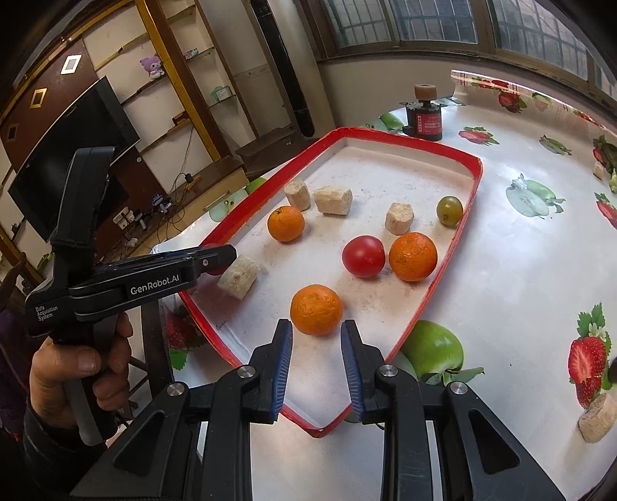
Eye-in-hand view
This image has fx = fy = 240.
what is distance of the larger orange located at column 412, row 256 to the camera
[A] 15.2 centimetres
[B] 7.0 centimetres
[A] 15.2 centimetres

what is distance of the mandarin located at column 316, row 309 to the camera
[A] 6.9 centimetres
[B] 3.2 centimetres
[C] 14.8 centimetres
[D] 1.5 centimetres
[C] 14.8 centimetres

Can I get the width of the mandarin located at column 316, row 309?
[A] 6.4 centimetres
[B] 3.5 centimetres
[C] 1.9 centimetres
[B] 3.5 centimetres

